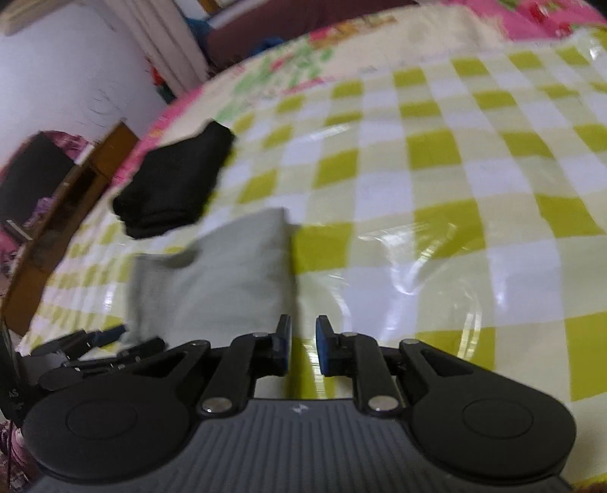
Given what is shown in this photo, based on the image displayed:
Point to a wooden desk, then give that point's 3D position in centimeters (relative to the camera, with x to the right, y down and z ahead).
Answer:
(68, 197), at (-129.8, -32.3, 115.3)

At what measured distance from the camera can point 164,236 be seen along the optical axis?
41.0 centimetres

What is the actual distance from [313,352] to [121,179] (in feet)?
3.349

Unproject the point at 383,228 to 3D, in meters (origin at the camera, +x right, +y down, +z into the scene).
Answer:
(0.070, -0.023, 0.236)

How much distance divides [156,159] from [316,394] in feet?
1.695

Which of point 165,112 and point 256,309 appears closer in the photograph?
point 256,309

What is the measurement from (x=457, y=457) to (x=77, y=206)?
1.741 m

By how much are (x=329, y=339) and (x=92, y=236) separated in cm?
86.3

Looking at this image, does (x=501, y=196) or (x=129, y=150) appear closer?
(x=501, y=196)

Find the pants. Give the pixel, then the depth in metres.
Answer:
(228, 273), 0.252 metres

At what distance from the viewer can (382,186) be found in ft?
0.871

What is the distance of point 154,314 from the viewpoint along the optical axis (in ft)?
0.885

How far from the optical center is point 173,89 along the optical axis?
1.959 metres

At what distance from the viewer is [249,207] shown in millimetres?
349

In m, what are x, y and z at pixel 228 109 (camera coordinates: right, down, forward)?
(-0.192, -0.382, 0.652)

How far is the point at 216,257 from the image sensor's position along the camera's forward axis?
0.274 metres

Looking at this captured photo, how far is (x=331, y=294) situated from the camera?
221mm

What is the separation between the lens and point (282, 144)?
1.321ft

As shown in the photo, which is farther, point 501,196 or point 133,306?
point 133,306
